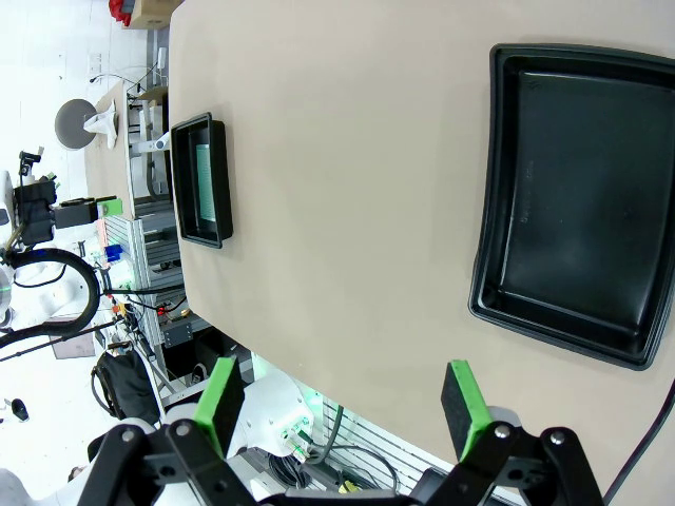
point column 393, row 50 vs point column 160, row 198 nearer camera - Point column 393, row 50.
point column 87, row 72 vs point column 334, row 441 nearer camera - Point column 334, row 441.
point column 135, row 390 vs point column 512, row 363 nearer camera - Point column 512, row 363.
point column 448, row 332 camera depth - 316 mm.
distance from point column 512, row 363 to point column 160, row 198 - 2309 mm.
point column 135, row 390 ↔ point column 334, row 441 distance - 1287 mm.
